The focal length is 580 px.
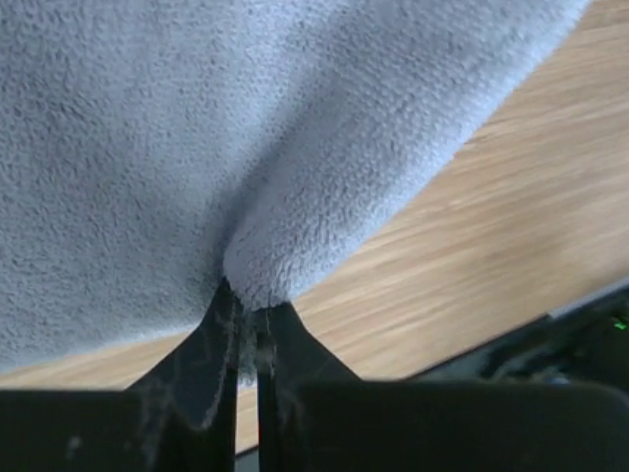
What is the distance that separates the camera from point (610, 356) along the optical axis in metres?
0.387

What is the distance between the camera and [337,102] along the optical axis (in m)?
0.122

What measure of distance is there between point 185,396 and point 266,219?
5.7cm

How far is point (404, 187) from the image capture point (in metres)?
0.132

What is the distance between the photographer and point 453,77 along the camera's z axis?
0.123 m

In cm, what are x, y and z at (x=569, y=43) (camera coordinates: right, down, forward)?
(7.5, -5.7, 17.3)

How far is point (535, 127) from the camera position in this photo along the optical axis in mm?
199

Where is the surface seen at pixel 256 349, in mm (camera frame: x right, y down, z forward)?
(-10, 19, 99)

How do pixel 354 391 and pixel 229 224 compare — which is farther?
pixel 229 224

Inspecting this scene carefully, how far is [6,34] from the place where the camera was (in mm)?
84

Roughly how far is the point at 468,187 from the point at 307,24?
0.109m

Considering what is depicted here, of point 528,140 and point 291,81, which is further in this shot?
point 528,140

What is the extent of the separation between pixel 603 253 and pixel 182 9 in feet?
1.045

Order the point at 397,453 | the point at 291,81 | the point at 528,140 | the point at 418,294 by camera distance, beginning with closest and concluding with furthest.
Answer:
the point at 397,453
the point at 291,81
the point at 528,140
the point at 418,294

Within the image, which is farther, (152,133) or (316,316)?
(316,316)

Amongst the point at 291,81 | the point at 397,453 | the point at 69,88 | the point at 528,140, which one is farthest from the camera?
the point at 528,140

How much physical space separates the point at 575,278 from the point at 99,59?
0.328m

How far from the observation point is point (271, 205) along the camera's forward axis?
0.127 meters

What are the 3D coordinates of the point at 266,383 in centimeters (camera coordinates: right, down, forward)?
(-0.7, 2.1, 8.4)

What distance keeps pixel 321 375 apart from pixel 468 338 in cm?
26.3

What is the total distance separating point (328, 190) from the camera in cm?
12.5

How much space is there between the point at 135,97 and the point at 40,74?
1.8cm

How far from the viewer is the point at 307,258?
0.417 feet
